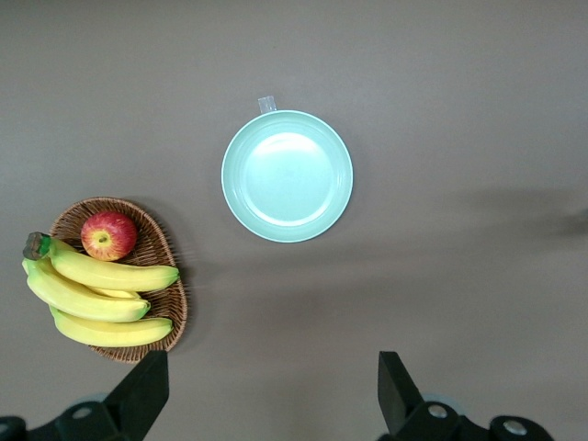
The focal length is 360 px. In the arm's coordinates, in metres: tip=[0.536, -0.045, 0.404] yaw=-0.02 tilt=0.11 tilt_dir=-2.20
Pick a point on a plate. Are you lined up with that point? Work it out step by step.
Plate: at (287, 174)
Where the gripper would land: (306, 218)
Error right in the picture ≈ -0.029 m
Error up in the picture ≈ 0.069 m
Picture right, in the arm's axes = (cos(yaw), sin(yaw)) = (cos(-0.02), sin(-0.02)) = (1.000, -0.020)
Picture up, in the arm's axes = (-sin(yaw), cos(yaw)) = (0.020, 1.000)
Move = error right * picture right + error up * picture up = -0.029 * (1.000, -0.020) + 0.069 * (0.020, 1.000) = (-0.028, 0.070) m
New position = tip + move = (0.536, -0.045) + (-0.028, 0.070) = (0.508, 0.025) m
Distance to move = sqrt((-0.028)^2 + 0.070^2) = 0.075 m
Lined up (within 0.02 m)? 0.075 >= 0.02, so no
